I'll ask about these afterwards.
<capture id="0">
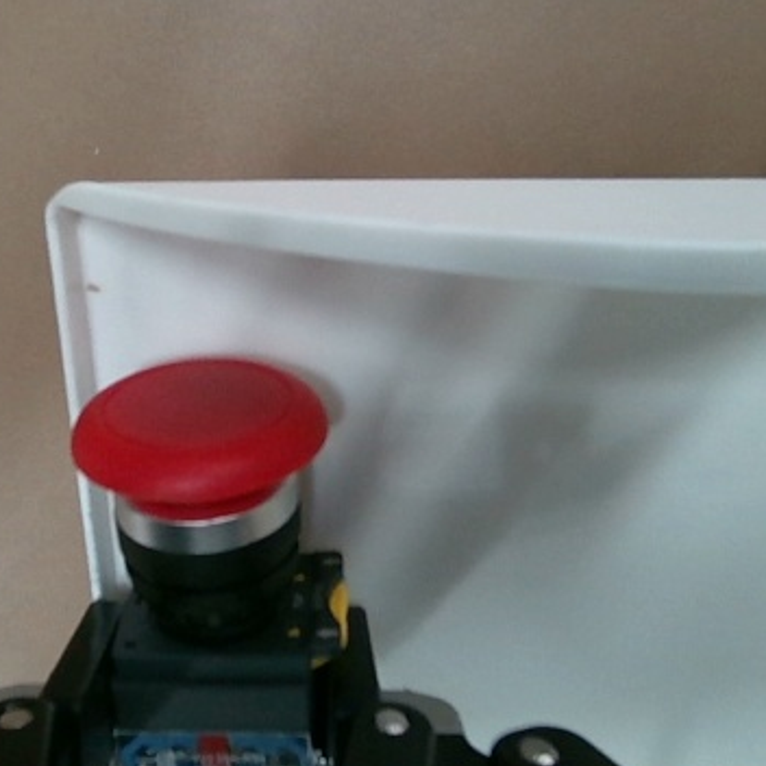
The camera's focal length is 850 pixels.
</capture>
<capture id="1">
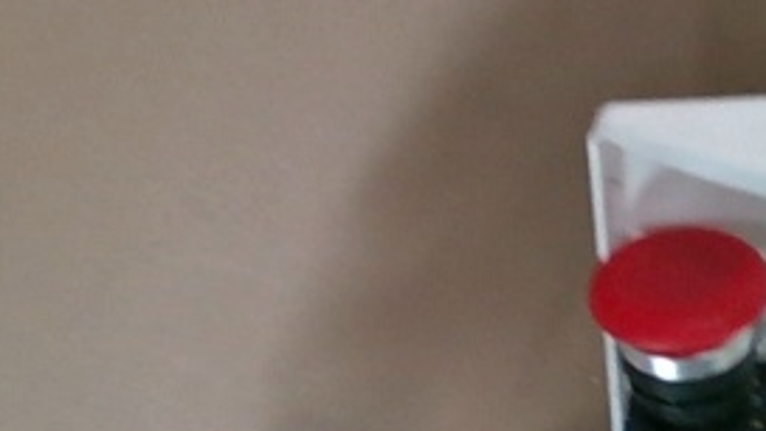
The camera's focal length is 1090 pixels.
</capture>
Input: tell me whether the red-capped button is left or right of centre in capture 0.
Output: left
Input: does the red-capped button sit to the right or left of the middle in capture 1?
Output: right
